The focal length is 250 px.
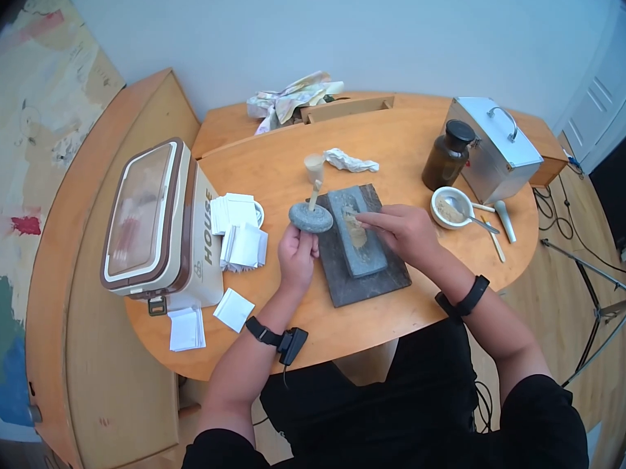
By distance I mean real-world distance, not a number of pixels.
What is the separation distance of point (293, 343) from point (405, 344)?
332 mm

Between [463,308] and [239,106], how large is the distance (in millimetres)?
1228

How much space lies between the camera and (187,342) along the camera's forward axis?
41.4cm

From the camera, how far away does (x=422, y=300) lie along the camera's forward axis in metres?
0.436

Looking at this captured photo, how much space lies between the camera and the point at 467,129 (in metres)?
0.376

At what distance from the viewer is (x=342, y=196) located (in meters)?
0.449

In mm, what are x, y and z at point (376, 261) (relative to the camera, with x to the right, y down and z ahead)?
(101, 43, 390)

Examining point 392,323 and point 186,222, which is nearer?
point 186,222

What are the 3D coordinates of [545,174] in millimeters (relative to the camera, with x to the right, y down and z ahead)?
(1246, -341, 882)

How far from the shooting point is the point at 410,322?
42.1cm

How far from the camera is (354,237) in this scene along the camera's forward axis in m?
0.421

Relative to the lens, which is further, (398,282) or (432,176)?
(432,176)

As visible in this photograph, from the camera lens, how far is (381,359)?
90.9 cm

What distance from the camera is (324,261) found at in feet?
1.484

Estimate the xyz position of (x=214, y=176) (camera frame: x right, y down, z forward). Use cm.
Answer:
(-26.9, -15.8, 63.3)

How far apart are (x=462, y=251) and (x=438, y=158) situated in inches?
8.01

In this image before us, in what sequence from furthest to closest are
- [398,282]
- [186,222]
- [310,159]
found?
1. [310,159]
2. [398,282]
3. [186,222]

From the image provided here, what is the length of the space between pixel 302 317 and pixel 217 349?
184 mm

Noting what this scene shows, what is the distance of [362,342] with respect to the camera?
41.5 centimetres

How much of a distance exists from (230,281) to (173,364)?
0.750 feet

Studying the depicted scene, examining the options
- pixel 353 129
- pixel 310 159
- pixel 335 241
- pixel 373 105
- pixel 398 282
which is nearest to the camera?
pixel 398 282

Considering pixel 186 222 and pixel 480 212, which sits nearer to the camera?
pixel 186 222

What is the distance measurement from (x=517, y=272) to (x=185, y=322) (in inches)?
28.44
